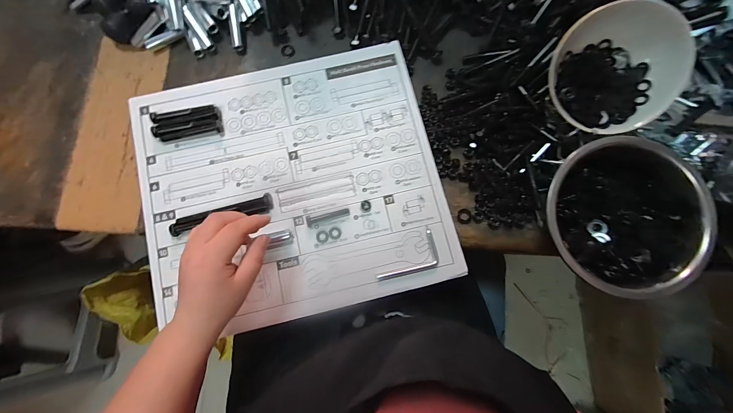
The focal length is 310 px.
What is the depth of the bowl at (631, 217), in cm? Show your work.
Edges: (546, 217), (718, 217)
Actual size ≈ 19.6 cm
Size in the image = 718 − 546 = 172 px
Depth = focal length × actual size ÷ size in the image = 310 × 19.6 ÷ 172 = 35.3 cm
